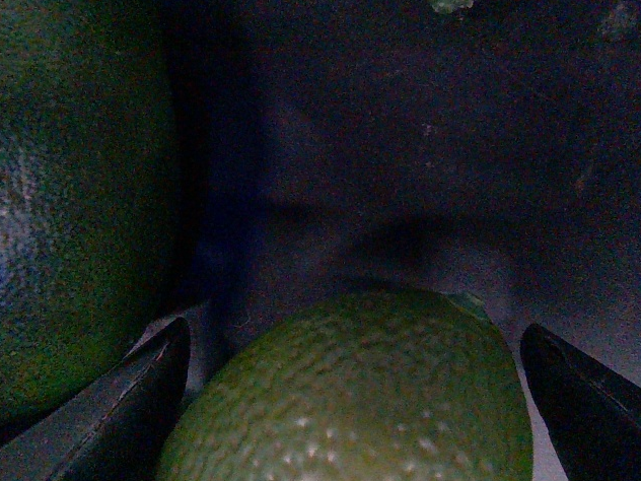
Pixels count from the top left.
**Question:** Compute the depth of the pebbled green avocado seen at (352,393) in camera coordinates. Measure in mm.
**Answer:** 59 millimeters

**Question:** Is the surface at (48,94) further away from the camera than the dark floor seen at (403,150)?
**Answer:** No

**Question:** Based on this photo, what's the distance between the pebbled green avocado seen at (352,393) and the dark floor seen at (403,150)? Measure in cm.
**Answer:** 6.8 centimeters

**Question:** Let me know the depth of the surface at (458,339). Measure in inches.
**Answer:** 2.7 inches

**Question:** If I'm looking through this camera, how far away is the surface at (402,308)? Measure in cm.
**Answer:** 7.1 centimeters

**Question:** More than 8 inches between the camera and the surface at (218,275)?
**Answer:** No

